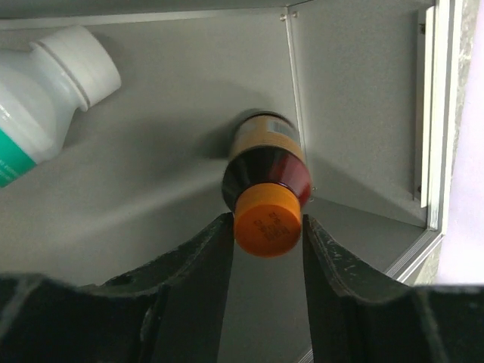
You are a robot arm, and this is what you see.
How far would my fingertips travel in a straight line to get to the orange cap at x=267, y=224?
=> 0.7 in.
